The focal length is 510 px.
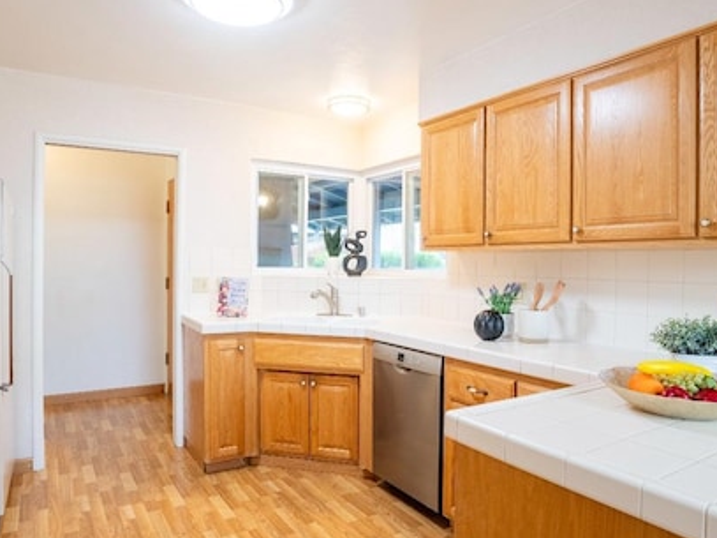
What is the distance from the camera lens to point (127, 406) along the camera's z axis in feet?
14.5

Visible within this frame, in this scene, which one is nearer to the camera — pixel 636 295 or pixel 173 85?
pixel 636 295

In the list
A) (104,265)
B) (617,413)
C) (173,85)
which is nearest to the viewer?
(617,413)

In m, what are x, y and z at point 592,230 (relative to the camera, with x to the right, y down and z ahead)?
(0.97, -0.16, 2.10)

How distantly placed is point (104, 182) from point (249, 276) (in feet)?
6.38

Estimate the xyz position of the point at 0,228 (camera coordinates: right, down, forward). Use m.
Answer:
(-1.63, -0.18, 2.32)

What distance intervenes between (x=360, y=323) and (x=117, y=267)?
279 centimetres

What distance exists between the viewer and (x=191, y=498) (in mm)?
2713

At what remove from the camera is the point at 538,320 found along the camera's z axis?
243 centimetres

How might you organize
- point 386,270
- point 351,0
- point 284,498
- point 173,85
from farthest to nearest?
point 386,270
point 173,85
point 284,498
point 351,0

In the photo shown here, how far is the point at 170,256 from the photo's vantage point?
182 inches

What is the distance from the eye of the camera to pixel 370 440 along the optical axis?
2.89 meters

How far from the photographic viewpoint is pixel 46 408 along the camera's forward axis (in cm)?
427

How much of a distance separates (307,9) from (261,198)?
1794 mm

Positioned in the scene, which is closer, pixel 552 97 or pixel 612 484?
pixel 612 484

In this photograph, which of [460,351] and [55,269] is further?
[55,269]

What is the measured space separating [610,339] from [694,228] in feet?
2.38

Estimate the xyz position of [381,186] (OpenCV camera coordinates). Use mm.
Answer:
(186, -670, 4103)

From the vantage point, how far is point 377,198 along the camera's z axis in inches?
163

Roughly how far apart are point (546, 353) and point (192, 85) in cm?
266

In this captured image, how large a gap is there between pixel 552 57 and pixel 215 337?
2336 mm

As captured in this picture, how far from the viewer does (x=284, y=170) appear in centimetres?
388

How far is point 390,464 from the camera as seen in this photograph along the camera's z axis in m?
2.74
